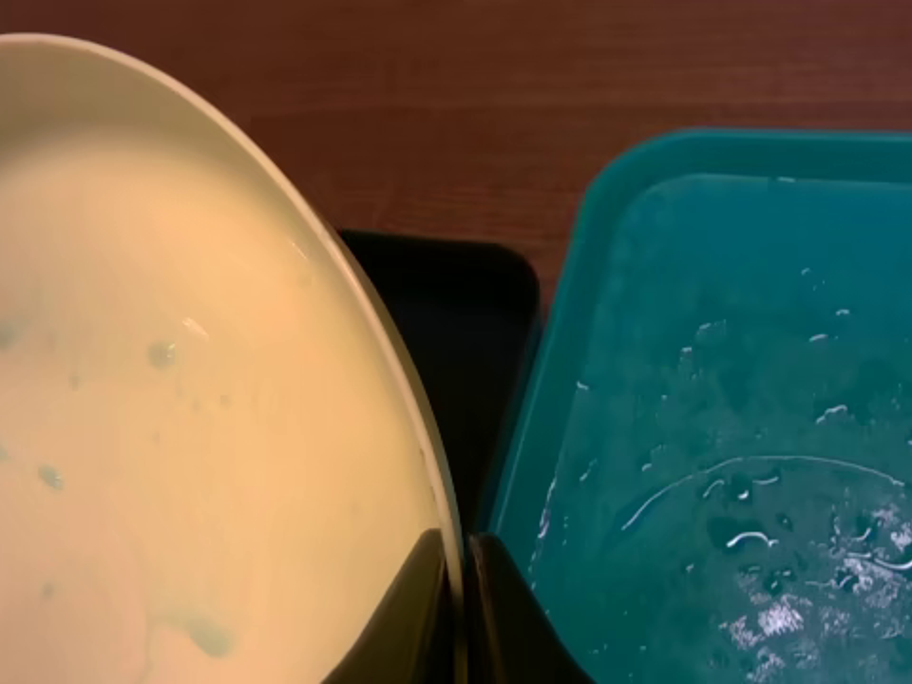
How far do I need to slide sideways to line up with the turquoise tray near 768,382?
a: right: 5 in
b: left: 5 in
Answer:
a
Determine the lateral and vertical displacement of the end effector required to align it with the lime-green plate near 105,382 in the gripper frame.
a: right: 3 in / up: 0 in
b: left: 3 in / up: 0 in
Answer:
b
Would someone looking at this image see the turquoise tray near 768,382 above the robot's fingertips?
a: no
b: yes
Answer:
b
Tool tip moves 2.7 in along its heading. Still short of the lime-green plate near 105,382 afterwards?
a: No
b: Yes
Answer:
a
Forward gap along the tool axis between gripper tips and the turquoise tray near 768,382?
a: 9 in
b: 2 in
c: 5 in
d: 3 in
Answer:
c
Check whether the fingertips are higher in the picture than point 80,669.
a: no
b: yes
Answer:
b
